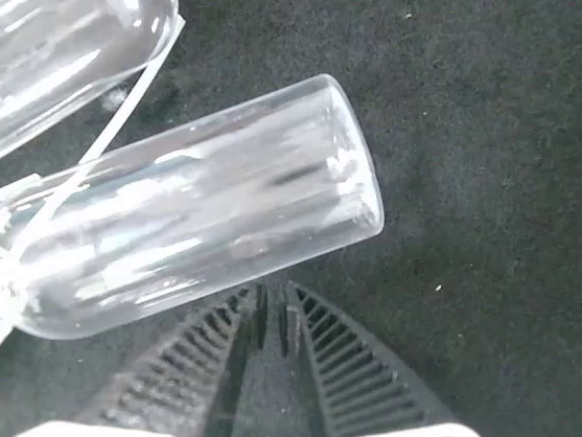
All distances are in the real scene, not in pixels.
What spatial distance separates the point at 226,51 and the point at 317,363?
0.095 metres

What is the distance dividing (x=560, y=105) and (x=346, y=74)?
2.40 inches

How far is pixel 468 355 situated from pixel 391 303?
0.025 m

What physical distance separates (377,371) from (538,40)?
0.343 feet

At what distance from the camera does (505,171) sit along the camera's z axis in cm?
13.3

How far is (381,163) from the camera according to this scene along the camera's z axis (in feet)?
0.443

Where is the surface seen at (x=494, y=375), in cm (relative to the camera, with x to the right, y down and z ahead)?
(5.6, 4.4, 13.0)

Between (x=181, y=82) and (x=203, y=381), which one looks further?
(x=181, y=82)

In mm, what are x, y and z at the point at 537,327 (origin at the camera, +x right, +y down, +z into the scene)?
(68, 30, 129)

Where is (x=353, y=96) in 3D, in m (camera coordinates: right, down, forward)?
(0.018, -0.036, 0.138)

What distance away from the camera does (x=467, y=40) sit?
0.136 m

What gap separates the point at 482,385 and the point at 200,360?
81mm

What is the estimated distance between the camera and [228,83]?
14.3 centimetres

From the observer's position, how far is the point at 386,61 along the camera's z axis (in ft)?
0.454

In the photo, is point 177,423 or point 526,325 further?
point 526,325

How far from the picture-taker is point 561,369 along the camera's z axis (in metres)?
0.128

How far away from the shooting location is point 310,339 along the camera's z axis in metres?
0.107

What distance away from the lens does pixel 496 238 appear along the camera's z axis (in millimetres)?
132

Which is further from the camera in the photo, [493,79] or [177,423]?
[493,79]

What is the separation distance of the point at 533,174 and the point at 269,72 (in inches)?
3.20

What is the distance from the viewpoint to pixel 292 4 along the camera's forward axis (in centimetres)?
14.1
